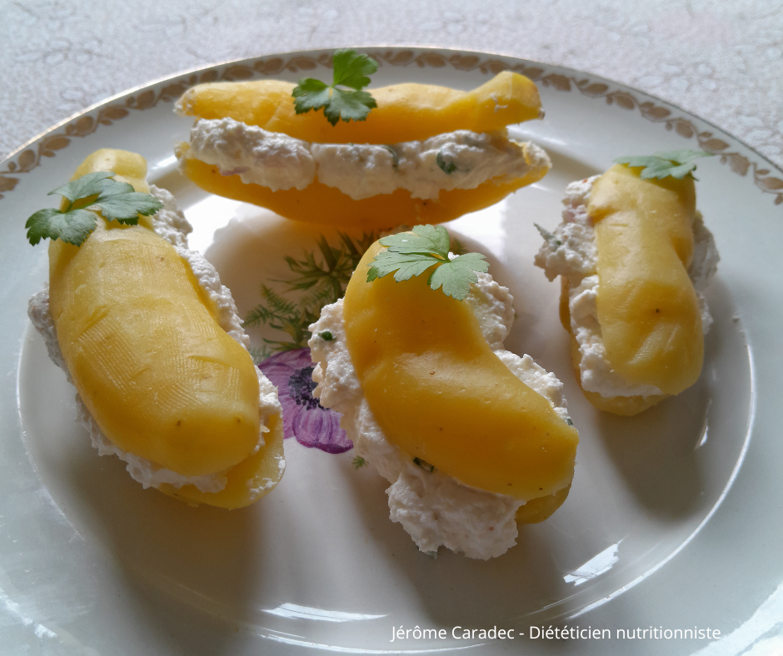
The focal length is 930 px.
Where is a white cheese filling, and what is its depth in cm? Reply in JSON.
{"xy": [363, 161], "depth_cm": 24.3}
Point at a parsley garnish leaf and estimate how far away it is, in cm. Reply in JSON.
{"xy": [85, 216], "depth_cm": 22.1}
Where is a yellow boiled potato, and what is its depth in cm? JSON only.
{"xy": [382, 121], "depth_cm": 24.6}
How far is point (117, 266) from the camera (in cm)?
21.2
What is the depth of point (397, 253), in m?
0.211
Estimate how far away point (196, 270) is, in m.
0.224
